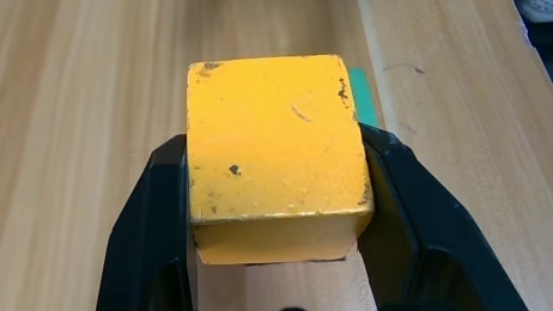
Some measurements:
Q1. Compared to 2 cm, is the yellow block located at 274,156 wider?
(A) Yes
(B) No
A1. A

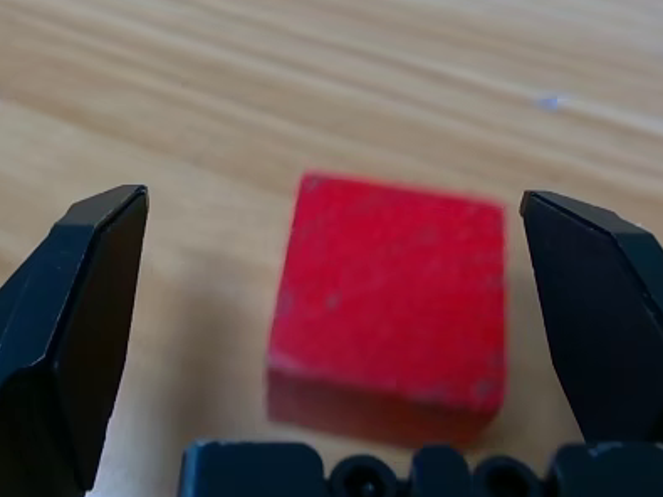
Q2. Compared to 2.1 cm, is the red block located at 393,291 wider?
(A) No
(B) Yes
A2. B

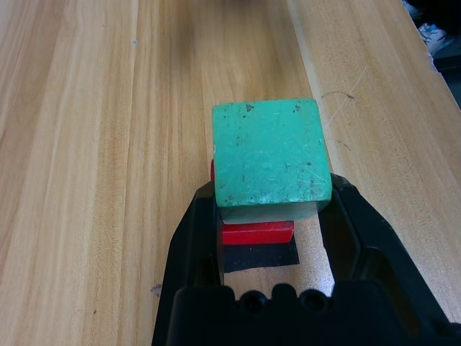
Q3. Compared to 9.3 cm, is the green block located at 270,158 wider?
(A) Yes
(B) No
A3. B

